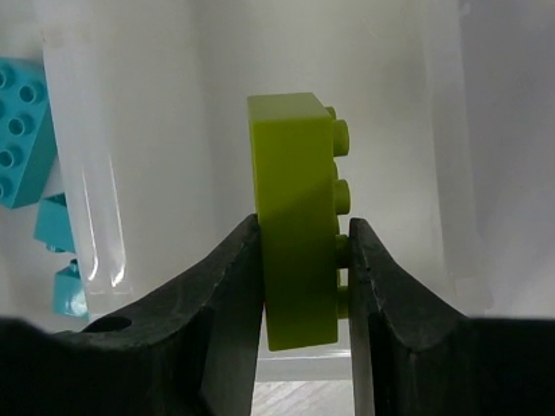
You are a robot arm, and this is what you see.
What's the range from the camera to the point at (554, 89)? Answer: 203 mm
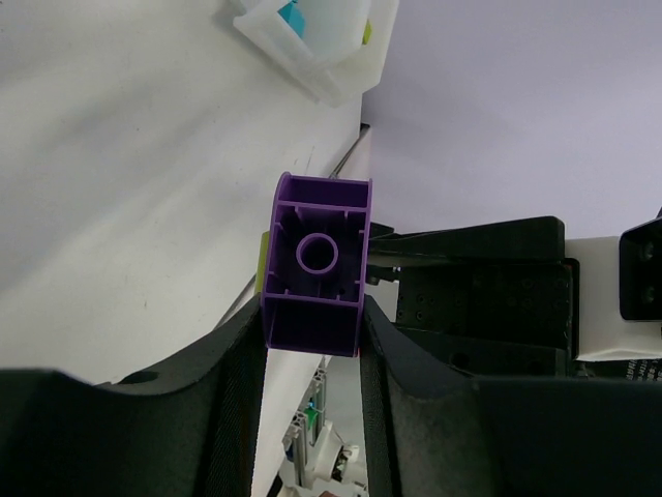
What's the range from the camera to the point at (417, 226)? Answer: 921 mm
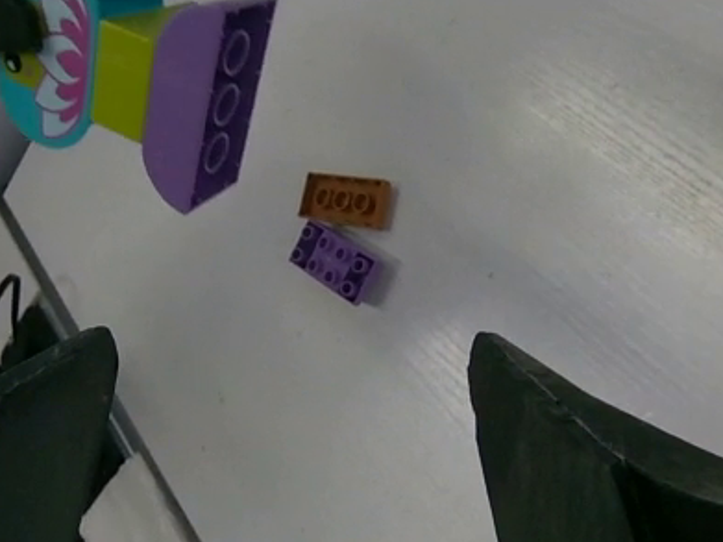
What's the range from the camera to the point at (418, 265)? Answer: 441 mm
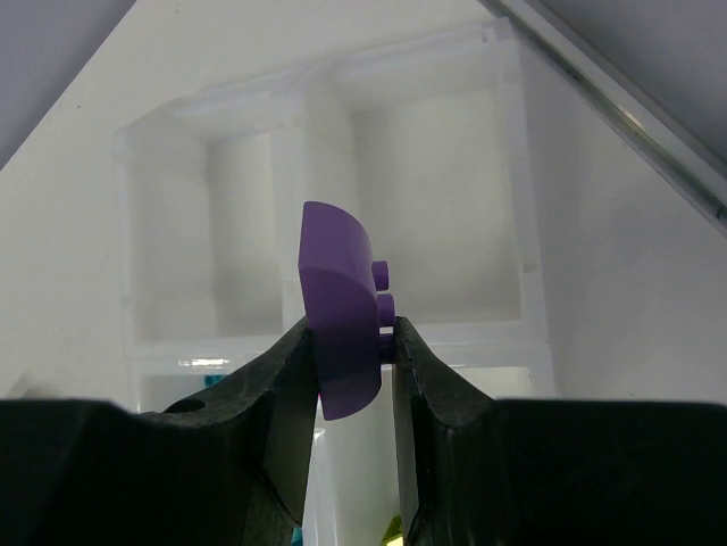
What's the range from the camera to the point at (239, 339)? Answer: 243 mm
